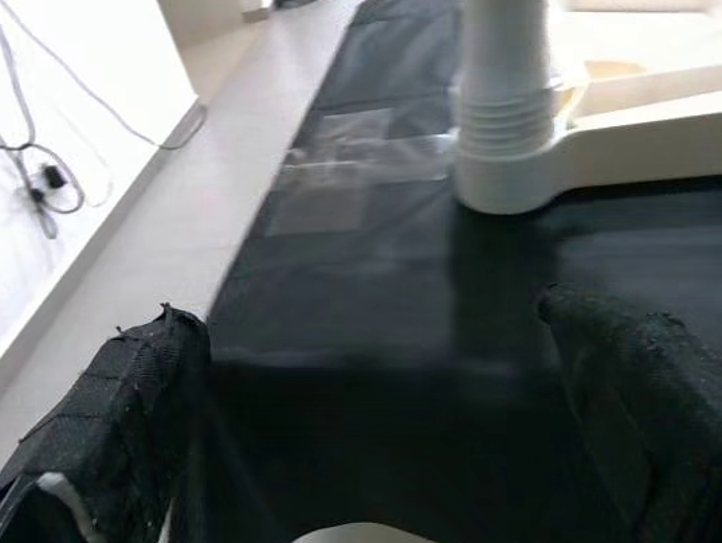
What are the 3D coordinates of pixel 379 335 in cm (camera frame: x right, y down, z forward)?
(0.8, 2.8, 23.8)

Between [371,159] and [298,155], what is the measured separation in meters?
0.058

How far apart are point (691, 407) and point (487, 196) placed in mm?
231

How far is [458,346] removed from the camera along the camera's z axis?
228mm

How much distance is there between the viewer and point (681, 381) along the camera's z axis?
0.067 meters

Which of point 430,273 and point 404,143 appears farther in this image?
point 404,143

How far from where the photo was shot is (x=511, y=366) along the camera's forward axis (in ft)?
0.715

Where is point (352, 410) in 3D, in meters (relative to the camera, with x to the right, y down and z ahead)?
(-0.004, 0.062, 0.242)

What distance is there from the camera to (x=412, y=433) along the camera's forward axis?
0.781ft

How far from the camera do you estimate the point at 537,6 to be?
235 millimetres

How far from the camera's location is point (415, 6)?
0.584 metres

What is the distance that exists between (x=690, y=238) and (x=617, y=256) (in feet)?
0.102

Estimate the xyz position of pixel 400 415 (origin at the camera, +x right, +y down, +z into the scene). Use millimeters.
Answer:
(17, 62, 237)

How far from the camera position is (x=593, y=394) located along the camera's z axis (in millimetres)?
84

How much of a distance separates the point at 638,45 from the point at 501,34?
0.198m

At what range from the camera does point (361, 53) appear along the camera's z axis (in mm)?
512

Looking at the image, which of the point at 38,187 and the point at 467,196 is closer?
the point at 467,196

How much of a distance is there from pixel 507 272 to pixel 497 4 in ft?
0.397

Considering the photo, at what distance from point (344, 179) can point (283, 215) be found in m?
0.047

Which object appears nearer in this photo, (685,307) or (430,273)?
(685,307)

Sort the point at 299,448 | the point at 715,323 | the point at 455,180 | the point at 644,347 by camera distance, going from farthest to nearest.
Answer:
the point at 455,180, the point at 299,448, the point at 715,323, the point at 644,347

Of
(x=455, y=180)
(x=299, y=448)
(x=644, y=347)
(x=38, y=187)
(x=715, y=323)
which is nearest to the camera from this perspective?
(x=644, y=347)

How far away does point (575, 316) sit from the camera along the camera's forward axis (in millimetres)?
91
